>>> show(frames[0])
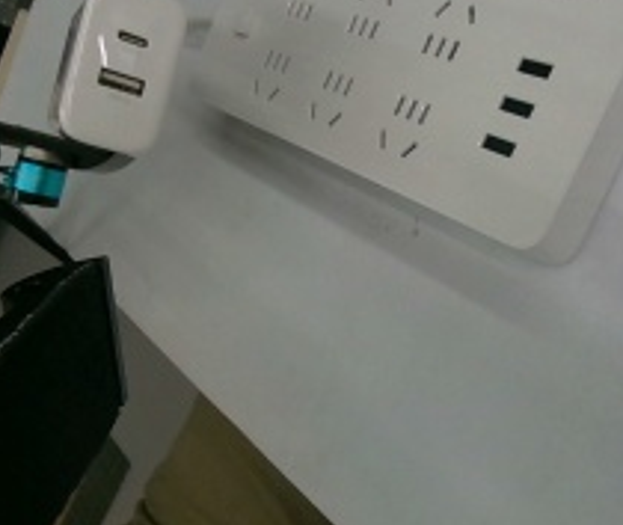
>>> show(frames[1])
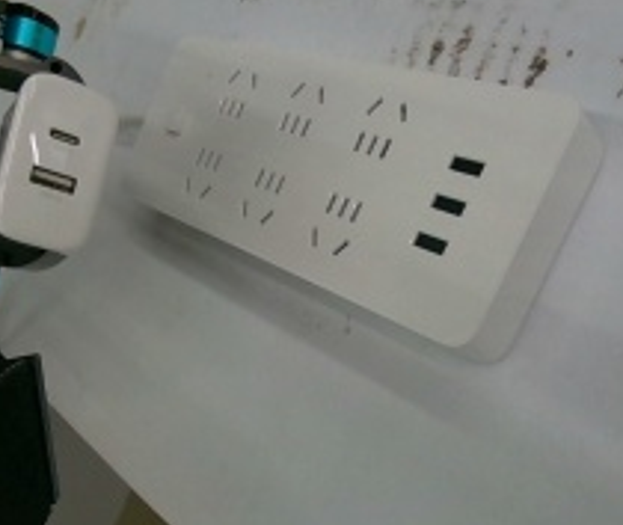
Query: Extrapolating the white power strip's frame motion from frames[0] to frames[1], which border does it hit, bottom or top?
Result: bottom
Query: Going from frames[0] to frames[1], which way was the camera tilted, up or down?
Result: up
